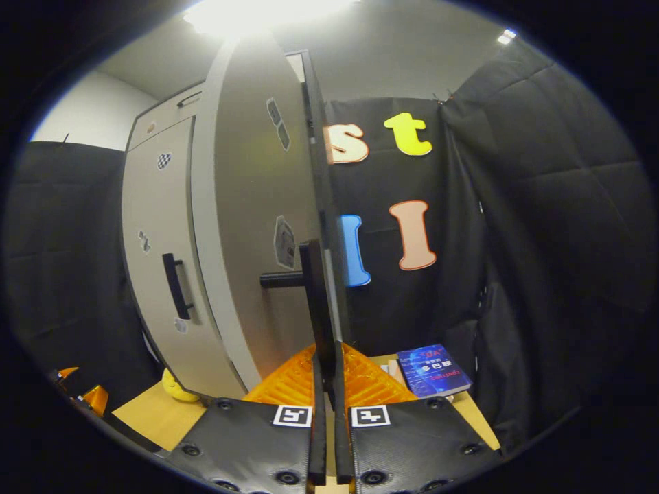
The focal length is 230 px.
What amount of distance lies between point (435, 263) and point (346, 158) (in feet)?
2.128

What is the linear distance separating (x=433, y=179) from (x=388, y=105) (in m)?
0.494

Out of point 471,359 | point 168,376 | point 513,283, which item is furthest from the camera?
point 471,359

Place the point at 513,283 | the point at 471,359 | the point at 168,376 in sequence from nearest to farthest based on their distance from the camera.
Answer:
the point at 168,376, the point at 513,283, the point at 471,359

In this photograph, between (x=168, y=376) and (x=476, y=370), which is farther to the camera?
(x=476, y=370)

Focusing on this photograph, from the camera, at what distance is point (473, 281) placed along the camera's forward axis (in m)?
0.824

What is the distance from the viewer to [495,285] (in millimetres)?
752

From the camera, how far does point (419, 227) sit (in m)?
0.886

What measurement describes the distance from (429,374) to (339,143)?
1065 millimetres

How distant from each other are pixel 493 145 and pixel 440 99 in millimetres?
552

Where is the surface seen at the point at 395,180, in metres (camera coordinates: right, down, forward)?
(0.282, -0.328, 0.885)

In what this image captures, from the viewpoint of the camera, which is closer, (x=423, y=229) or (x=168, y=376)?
(x=168, y=376)

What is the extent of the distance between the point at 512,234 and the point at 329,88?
116.6 centimetres

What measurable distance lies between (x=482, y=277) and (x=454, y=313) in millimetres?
233

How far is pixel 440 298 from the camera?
898 mm

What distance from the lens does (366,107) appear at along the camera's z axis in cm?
87.8

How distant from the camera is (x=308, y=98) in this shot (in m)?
0.308

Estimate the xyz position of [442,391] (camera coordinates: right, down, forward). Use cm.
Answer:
(31.2, 44.8, 42.4)

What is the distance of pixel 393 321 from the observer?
913 millimetres

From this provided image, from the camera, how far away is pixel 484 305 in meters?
0.787

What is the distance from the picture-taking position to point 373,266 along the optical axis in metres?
0.899

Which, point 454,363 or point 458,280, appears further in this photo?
point 458,280

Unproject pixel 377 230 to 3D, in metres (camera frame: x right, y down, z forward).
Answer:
(0.197, -0.076, 0.895)
